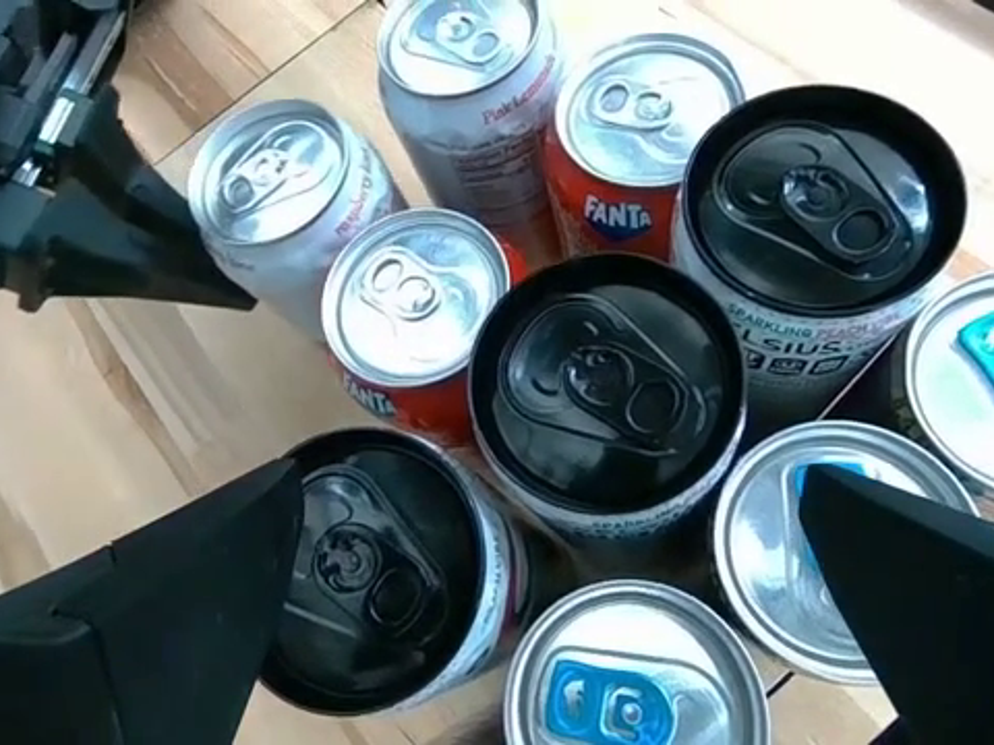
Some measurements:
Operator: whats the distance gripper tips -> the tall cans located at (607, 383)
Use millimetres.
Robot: About 31 mm.
